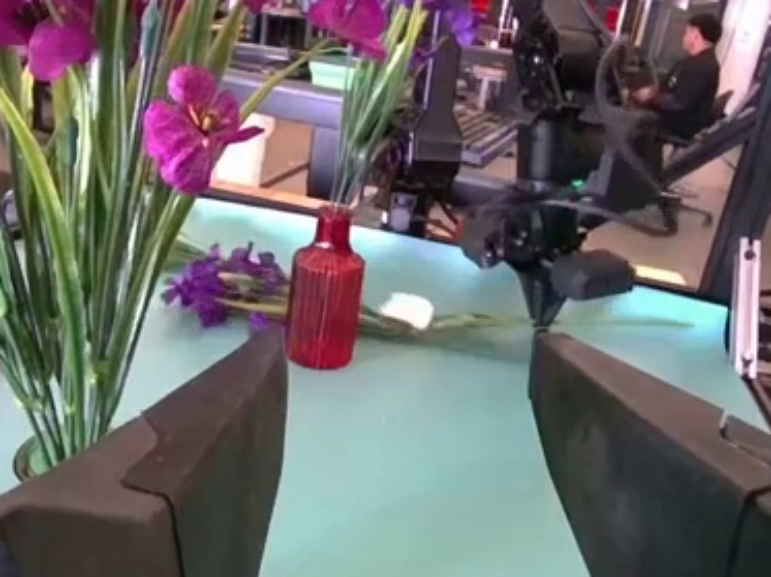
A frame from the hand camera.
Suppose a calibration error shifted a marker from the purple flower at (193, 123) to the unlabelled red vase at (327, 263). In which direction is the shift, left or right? Right
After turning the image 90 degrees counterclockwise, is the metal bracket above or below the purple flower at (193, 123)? Above
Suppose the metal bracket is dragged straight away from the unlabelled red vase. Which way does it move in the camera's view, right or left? Right
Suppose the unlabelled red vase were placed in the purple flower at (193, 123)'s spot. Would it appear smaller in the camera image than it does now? No
